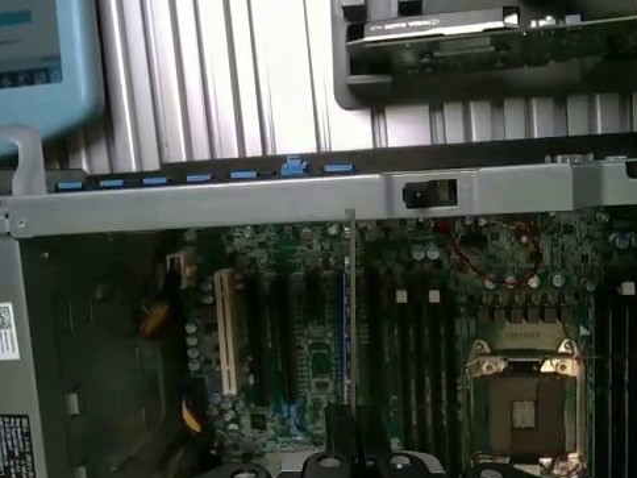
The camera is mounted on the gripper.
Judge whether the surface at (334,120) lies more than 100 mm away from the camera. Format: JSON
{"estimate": true}
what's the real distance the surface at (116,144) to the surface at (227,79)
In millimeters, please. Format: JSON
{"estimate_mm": 96}
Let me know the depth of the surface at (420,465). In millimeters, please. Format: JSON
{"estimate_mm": 105}
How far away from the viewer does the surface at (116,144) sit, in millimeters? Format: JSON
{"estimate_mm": 378}
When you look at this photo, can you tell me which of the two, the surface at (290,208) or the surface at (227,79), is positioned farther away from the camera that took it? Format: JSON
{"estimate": "surface at (227,79)"}
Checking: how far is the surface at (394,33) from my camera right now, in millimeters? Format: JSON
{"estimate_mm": 273}
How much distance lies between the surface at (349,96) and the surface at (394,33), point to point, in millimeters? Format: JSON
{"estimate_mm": 84}
